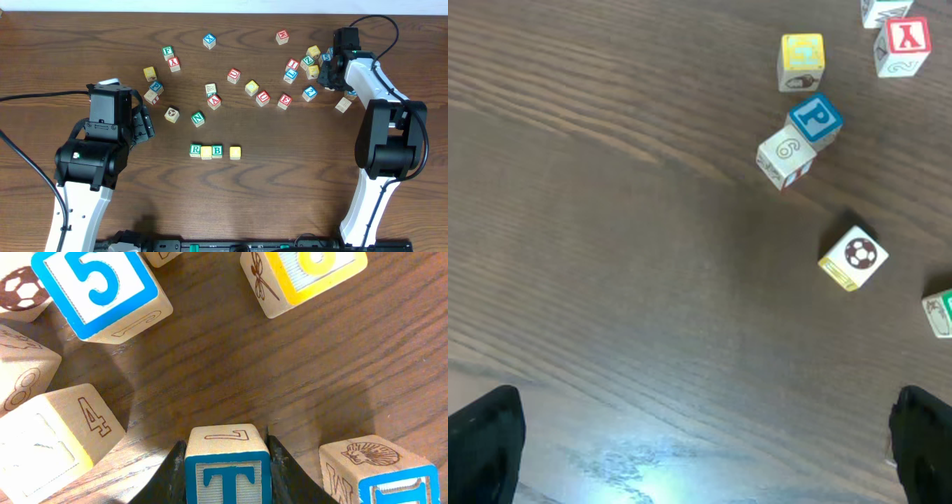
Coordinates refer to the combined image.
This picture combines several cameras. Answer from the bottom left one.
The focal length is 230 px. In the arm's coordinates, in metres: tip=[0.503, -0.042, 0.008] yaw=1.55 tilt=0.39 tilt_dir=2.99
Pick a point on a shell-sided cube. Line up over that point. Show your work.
Shell-sided cube: pixel (382, 469)
Spot straight below the gripper: (221, 460)
Offset right in the picture ~ 0.060 m
Offset up in the picture ~ 0.001 m
Picture right, in the arm's axes = (cos(yaw), sin(yaw)) = (cos(1.55), sin(1.55)) = (0.021, 1.000)
Picture up, in the arm's axes = (-sin(yaw), cos(yaw)) = (-1.000, 0.021)
Move = offset right * picture right + offset up * picture up = 0.060 * (0.021, 1.000) + 0.001 * (-1.000, 0.021) = (0.000, 0.060) m
Target = tip + move = (0.503, -0.042) + (0.000, 0.060) = (0.503, 0.018) m
Distance to move = sqrt(0.000**2 + 0.060**2) = 0.060 m
Already lined up (within 0.02 m)? 0.060 >= 0.02, so no
